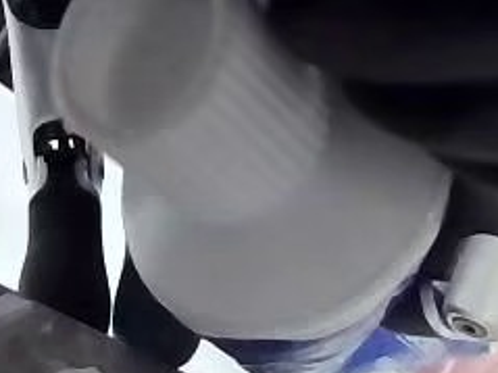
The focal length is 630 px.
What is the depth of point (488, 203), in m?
0.07
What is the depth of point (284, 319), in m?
0.07
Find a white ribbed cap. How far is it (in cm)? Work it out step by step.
Location: (171, 78)
Opposite edges: (115, 155), (259, 22)
Size in the image = sqrt((259 - 115)^2 + (155 - 22)^2) = 196 px
Physical size: about 2.0 cm
Depth = focal length * physical size / size in the image = 630 * 2.0 / 196 = 6.4 cm
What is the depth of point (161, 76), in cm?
6.0
